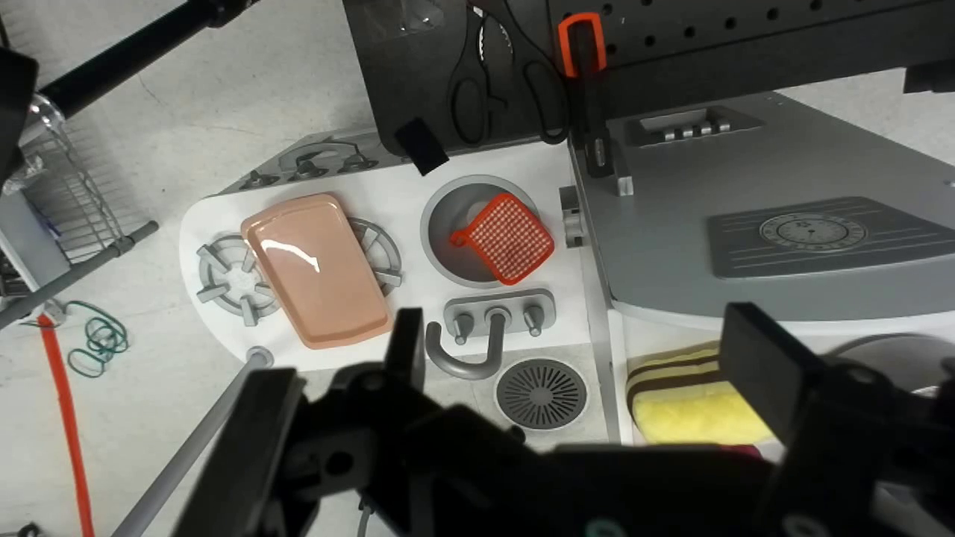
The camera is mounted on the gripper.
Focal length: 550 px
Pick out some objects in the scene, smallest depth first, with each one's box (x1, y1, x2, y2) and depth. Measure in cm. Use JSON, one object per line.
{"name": "yellow striped cloth", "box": [626, 342, 772, 445], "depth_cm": 30.7}
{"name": "black scissors", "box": [448, 0, 569, 146], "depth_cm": 39.9}
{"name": "red mesh strainer", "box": [451, 192, 554, 286], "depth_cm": 74.8}
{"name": "toy kitchen", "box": [180, 93, 955, 444], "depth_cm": 75.8}
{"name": "green cable", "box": [64, 301, 129, 378], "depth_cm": 147.1}

